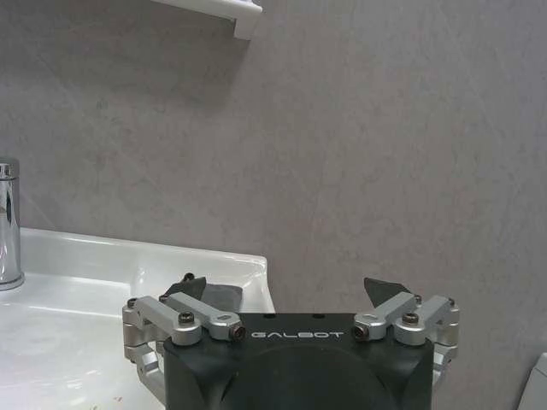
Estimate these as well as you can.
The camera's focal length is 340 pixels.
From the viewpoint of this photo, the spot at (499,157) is 63 cm away.
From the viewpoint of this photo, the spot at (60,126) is 51 cm away.
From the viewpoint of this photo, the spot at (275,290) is 63 cm away.
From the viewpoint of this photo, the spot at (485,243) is 67 cm away.
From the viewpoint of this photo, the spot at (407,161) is 61 cm away.
